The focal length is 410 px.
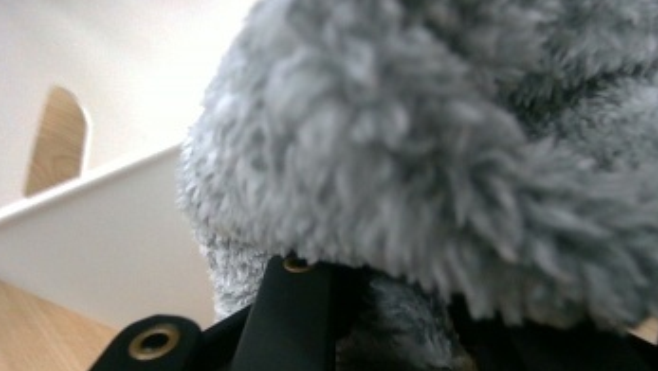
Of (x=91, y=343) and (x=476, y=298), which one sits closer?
(x=476, y=298)

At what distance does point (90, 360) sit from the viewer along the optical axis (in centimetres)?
23.1

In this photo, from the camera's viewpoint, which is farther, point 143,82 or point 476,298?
point 143,82

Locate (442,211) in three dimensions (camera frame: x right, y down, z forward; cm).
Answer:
(1.7, 0.4, 6.2)

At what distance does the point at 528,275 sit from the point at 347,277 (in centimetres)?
3.3

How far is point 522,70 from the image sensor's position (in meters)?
0.064

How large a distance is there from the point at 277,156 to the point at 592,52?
0.182ft

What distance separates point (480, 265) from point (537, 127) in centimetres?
2.7

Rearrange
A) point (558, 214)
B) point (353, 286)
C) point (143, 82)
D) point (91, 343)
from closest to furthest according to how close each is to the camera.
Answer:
point (558, 214) → point (353, 286) → point (91, 343) → point (143, 82)

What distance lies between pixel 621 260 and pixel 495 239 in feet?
0.060

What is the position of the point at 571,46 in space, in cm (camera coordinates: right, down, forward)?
(3.9, -2.3, 6.4)

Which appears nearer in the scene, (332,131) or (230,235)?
(332,131)

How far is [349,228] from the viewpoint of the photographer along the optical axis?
70 mm

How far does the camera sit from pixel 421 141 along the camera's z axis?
2.42 inches

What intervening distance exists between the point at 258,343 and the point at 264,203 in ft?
0.087

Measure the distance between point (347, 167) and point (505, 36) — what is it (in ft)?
0.103

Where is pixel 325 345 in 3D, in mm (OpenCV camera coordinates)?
(0, 23, 59)

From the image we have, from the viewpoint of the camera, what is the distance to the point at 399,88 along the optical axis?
0.061 m

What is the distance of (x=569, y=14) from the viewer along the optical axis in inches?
2.47

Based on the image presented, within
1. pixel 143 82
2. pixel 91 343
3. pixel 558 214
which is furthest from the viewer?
pixel 143 82

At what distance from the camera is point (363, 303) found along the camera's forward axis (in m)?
0.080

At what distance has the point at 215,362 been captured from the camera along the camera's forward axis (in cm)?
7.0

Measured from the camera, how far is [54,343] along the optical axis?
0.799 ft
